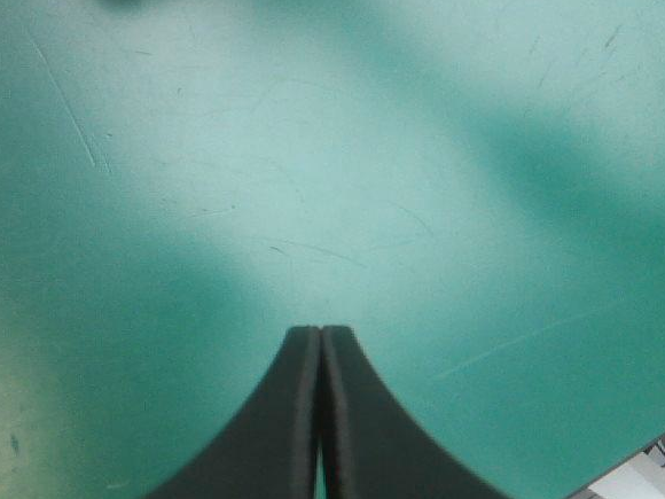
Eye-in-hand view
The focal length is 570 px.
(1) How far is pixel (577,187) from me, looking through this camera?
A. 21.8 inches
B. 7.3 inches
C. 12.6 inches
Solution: C. 12.6 inches
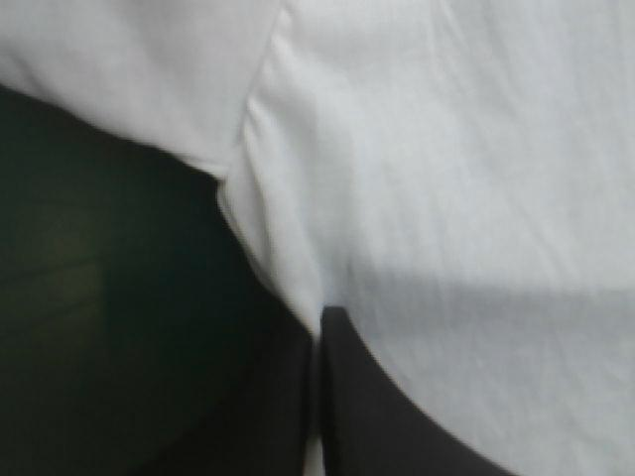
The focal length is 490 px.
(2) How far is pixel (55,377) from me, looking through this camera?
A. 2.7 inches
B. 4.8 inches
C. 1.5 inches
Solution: B. 4.8 inches
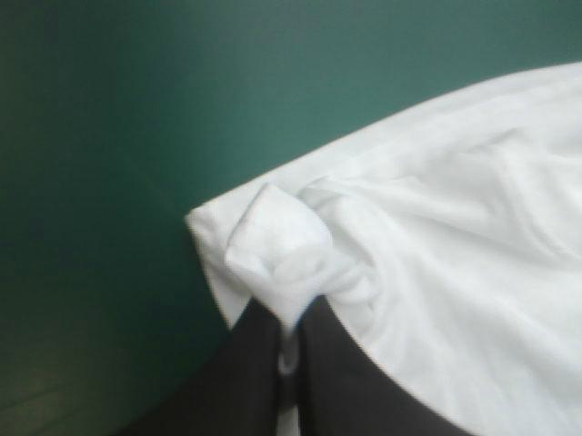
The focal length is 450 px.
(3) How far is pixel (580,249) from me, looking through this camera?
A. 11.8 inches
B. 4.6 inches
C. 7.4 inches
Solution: C. 7.4 inches
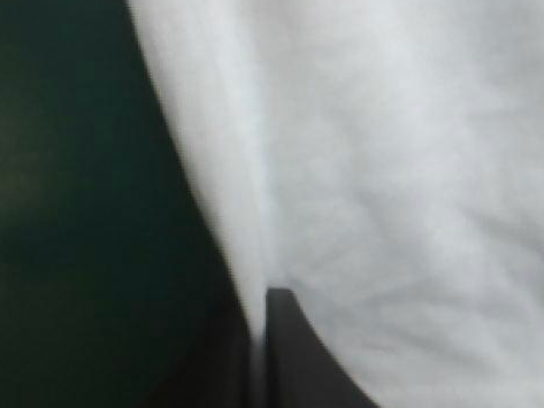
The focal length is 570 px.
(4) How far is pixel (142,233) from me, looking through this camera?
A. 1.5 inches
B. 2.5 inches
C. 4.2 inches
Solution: C. 4.2 inches
